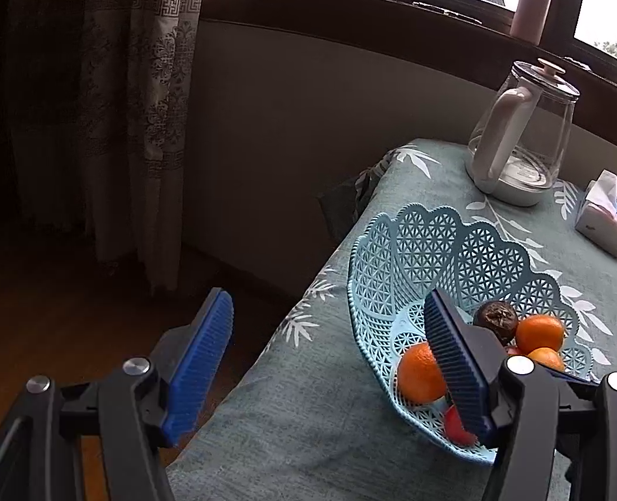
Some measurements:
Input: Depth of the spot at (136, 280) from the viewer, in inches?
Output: ~44.3in.
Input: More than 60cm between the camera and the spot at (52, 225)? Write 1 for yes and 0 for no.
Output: 1
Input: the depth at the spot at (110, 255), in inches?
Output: ~42.8in.
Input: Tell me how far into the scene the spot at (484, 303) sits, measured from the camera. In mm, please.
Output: ~291mm.
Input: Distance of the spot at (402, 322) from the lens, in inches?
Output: ~10.3in.
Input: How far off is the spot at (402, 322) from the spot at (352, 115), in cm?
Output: ~57.6cm.
